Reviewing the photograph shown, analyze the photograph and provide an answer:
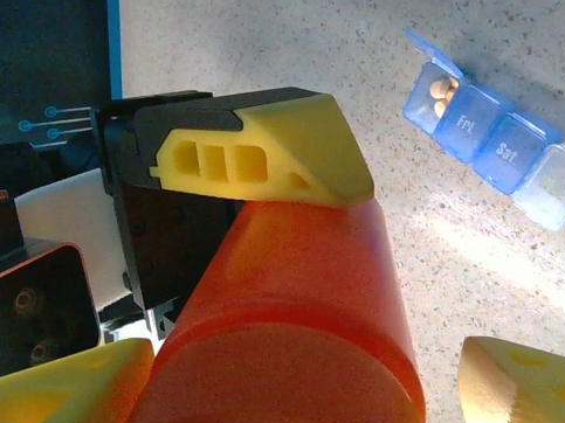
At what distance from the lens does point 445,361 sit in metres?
0.331

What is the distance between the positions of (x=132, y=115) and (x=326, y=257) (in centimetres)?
9.8

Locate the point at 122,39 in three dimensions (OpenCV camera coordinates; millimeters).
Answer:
(-233, -251, 662)

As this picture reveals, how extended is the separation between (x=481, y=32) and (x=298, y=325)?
0.243 metres

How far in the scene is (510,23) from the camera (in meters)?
0.239

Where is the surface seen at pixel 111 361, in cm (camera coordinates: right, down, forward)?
(-2.9, 2.6, 8.0)

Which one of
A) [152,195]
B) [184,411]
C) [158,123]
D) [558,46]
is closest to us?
[184,411]

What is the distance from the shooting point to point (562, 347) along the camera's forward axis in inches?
10.23

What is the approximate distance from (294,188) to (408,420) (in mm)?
65

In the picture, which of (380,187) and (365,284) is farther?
(380,187)

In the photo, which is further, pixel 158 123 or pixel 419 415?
pixel 158 123

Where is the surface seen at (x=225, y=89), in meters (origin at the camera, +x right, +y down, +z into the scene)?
(-0.060, -0.128, 0.476)

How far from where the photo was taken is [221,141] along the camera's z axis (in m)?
0.127

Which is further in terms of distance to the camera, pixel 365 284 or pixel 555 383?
pixel 365 284

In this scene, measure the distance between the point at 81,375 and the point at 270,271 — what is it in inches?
1.41

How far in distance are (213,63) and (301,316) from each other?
0.451 m

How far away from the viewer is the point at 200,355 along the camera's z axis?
7.0 centimetres

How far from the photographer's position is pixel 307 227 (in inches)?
4.19

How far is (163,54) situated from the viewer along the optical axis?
0.573m

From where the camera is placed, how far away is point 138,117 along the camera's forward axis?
0.460 ft

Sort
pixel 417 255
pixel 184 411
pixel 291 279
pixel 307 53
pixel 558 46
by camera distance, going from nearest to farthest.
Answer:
pixel 184 411
pixel 291 279
pixel 558 46
pixel 417 255
pixel 307 53

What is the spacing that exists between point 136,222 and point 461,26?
0.217 meters

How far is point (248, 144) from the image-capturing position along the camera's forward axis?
0.122 metres
